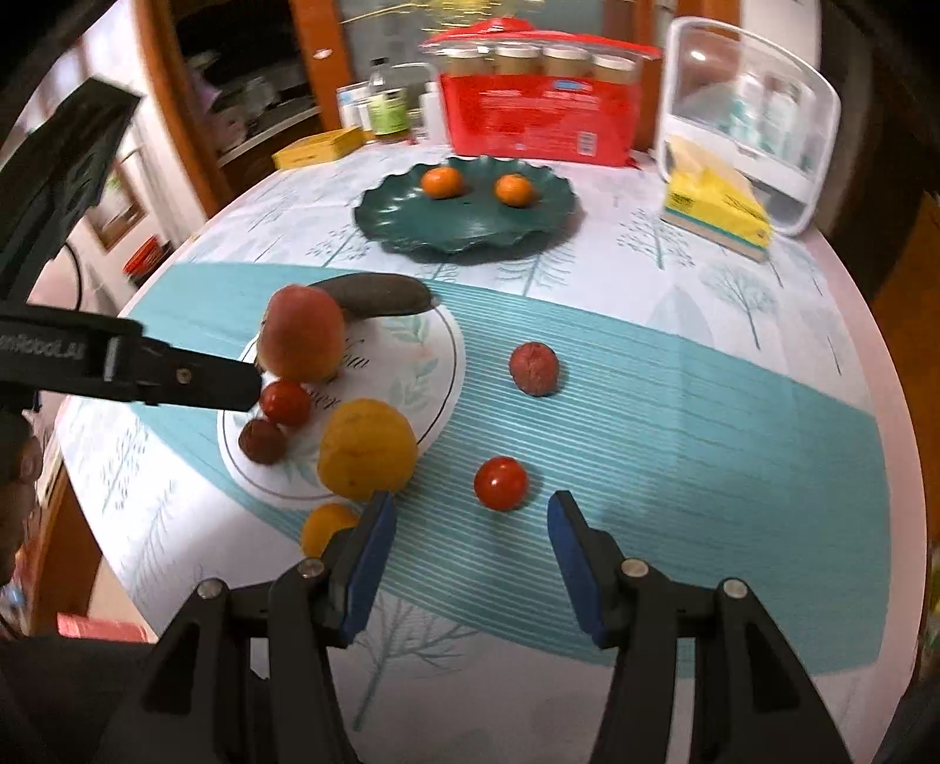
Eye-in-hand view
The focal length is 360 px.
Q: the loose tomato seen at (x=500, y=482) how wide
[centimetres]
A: about 3cm
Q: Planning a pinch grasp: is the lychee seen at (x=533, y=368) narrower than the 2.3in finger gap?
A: yes
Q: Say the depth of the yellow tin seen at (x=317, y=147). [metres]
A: about 0.54m
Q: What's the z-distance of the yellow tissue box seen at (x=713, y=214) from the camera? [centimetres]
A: about 29cm
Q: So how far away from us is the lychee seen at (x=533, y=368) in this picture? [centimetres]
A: about 21cm
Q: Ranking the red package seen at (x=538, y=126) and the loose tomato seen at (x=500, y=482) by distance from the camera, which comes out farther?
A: the red package
